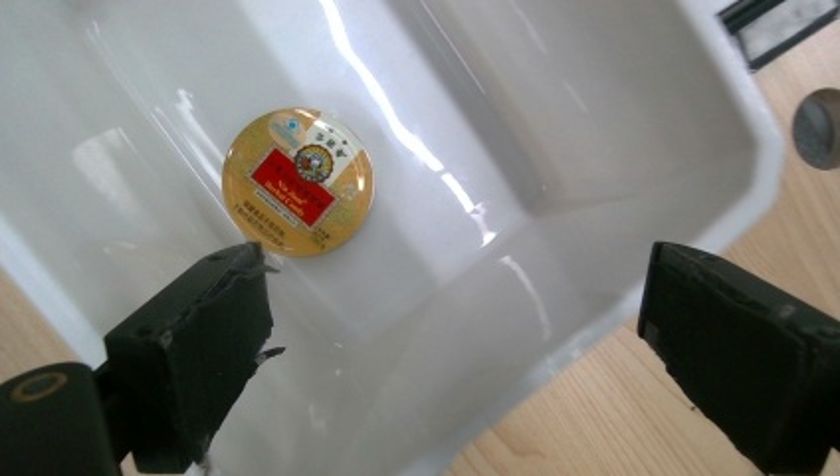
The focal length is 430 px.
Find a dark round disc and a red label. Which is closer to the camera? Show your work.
Dark round disc: pixel (817, 125), depth ≈ 25.6 cm
Red label: pixel (298, 183), depth ≈ 20.6 cm
Comparison: 20.6 < 25.6
Answer: red label
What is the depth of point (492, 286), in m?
0.20
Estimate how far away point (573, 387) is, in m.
0.24
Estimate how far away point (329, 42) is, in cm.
22.1
